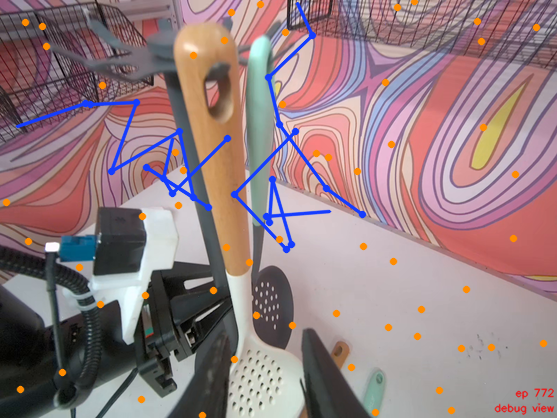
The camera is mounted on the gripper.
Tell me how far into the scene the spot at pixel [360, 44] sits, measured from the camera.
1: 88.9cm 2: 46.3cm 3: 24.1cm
2: 46.3cm
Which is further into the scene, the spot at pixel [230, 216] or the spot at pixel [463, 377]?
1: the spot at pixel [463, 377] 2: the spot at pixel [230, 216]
1: the spot at pixel [463, 377]
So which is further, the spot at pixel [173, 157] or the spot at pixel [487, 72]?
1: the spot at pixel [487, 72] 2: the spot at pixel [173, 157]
2: the spot at pixel [173, 157]
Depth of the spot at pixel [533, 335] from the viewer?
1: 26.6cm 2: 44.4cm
2: 44.4cm
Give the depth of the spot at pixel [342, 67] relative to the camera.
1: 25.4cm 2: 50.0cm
2: 50.0cm
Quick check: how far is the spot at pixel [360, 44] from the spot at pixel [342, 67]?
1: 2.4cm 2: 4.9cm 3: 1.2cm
2: 4.9cm
